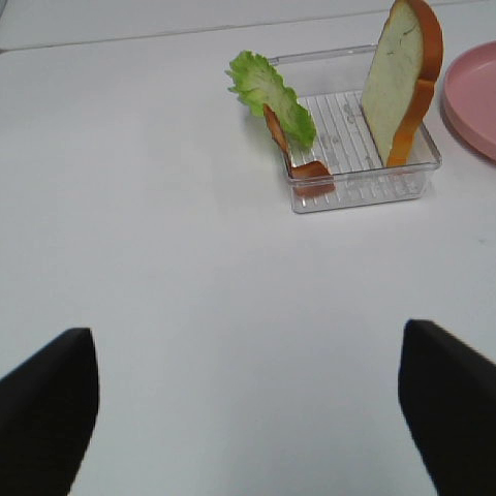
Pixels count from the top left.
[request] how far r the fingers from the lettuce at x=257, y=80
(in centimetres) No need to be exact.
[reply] Roughly 42 cm.
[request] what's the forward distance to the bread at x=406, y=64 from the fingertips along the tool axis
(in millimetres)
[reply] Still 359 mm.
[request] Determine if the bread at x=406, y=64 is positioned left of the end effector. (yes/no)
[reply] no
